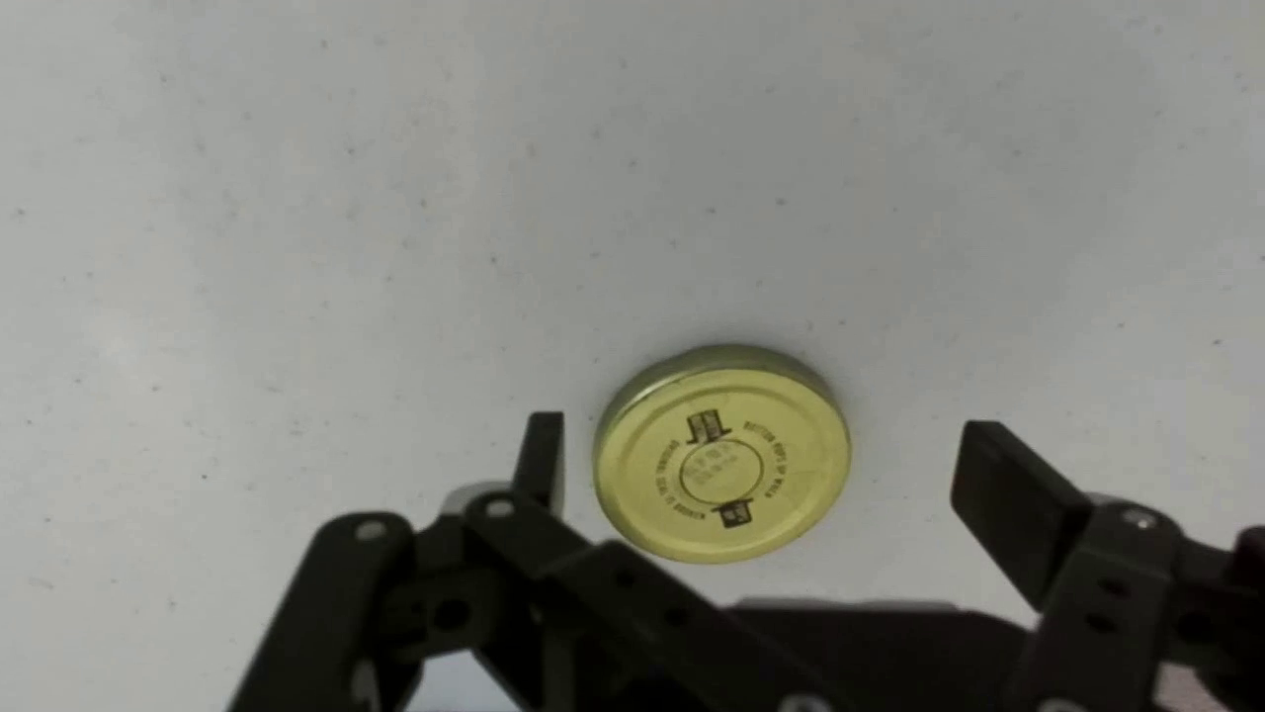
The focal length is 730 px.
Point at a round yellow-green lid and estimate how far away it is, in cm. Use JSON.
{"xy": [722, 448], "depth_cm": 18.3}
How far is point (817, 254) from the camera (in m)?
0.17
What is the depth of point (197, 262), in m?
0.16
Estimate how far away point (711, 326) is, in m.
0.17
